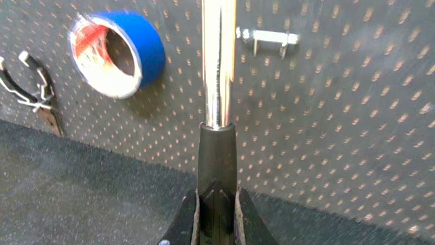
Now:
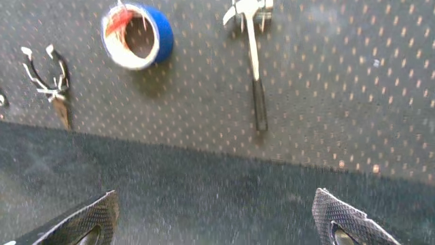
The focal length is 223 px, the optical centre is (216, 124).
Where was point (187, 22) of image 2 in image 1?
[182, 35]
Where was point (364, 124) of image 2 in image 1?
[409, 181]
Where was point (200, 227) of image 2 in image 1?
out of view
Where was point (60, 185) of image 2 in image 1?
[47, 214]
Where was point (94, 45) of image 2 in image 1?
hidden
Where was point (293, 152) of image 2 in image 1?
[309, 194]
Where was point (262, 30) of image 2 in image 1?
[282, 56]
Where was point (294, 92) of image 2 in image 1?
[319, 135]
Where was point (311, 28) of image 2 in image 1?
[356, 60]
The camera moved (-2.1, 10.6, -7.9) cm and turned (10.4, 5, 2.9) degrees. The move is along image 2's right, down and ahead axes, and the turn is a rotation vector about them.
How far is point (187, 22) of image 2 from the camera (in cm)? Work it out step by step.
In image 1: (182, 35)
Lens distortion: small
Corrected for the turn = (182, 35) rotated by (-10.4, -5, -2.9) degrees = (161, 80)
Disparity in y = 80 - 22 = 58 px
Pixels from centre = 80 - 124 = -44 px
Depth = (focal length × move down - pixels from centre × move ahead) / disparity = (223 × 10.6 - (-44) × (-7.9)) / 58 = (2363.8 - 347.6) / 58 = 2016.2 / 58 = 34.8 cm
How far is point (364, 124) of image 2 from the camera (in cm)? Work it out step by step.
In image 1: (409, 181)
Lens distortion: small
Corrected for the turn = (409, 181) rotated by (-10.4, -5, -2.9) degrees = (391, 211)
Disparity in y = 211 - 124 = 87 px
Pixels from centre = 211 - 124 = 87 px
Depth = (focal length × move down - pixels from centre × move ahead) / disparity = (223 × 10.6 - 87 × (-7.9)) / 87 = (2363.8 - (-687.3)) / 87 = 3051.1 / 87 = 35.1 cm
